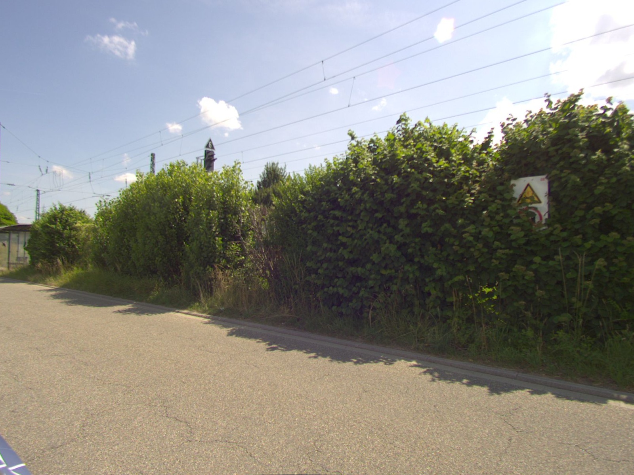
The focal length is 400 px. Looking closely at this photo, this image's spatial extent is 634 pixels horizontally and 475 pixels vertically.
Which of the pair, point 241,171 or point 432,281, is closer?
point 432,281

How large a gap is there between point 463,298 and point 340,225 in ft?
7.81

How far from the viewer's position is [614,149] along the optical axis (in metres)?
5.24

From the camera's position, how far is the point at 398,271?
258 inches

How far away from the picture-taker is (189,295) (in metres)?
9.56

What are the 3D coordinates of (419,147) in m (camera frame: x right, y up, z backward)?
(1.67, 1.45, -6.60)

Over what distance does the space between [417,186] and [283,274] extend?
134 inches

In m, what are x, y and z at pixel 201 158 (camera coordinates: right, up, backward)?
(-7.19, 4.79, -24.23)

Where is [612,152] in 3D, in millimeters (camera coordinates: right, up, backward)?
(3648, 1026, -5065)

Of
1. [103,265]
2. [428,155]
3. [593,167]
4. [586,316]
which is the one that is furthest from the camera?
[103,265]

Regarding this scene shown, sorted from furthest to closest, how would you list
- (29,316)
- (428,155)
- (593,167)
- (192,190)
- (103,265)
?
(103,265)
(192,190)
(29,316)
(428,155)
(593,167)

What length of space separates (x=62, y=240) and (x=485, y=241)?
16653 millimetres

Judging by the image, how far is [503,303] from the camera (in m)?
5.94

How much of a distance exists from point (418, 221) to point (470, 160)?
1201 millimetres

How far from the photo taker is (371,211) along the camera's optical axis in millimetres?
6811

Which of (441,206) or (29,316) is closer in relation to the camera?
(441,206)

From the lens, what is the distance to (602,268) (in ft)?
16.1

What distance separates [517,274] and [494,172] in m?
1.83

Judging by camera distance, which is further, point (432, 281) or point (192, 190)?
point (192, 190)

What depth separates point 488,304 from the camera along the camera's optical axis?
19.9 ft

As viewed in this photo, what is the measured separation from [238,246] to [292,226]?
8.34 ft

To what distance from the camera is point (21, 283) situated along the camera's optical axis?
51.0ft

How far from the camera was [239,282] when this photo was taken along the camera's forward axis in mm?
9440
